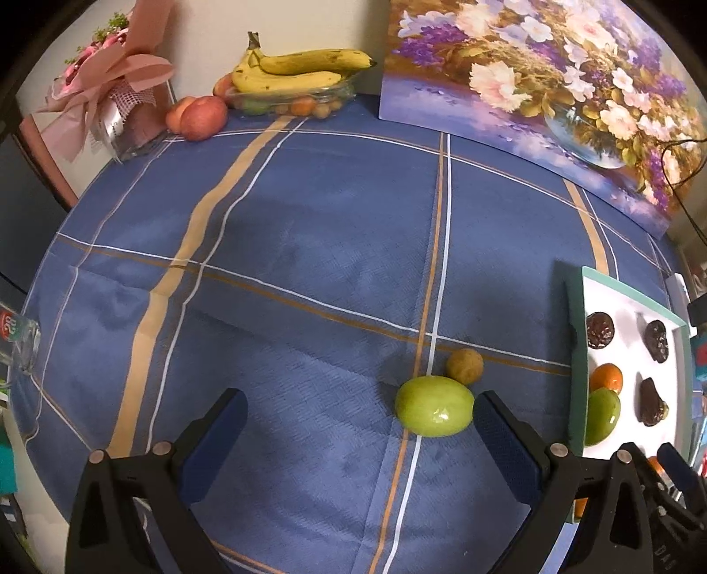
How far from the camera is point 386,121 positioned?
0.304 metres

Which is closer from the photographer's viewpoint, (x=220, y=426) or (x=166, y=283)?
(x=220, y=426)

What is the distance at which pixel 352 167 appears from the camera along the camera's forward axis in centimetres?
25.5

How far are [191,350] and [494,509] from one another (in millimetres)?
257

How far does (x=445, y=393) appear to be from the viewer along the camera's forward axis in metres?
0.144

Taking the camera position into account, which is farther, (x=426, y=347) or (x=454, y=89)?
(x=454, y=89)

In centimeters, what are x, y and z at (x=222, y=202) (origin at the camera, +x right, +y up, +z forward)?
(-13.7, 11.0, 23.6)

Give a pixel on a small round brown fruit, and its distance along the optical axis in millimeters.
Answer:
[464, 365], 164 millimeters

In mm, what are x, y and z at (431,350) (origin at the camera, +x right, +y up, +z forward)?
(52, -28, 186)

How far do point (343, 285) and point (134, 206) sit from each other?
0.304m

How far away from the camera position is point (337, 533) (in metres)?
0.134

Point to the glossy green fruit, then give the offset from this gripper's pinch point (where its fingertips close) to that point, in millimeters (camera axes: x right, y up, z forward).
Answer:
(434,412), offset (43, -22, 9)

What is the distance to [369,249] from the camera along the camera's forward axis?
8.50 inches

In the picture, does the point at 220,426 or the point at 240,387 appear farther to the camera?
the point at 240,387

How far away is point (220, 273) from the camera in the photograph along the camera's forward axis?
20.5cm

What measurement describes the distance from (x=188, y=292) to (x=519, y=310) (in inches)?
10.98

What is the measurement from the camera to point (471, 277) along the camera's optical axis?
0.685ft

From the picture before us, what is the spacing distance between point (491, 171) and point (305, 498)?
0.369 metres

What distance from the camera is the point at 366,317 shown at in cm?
19.4
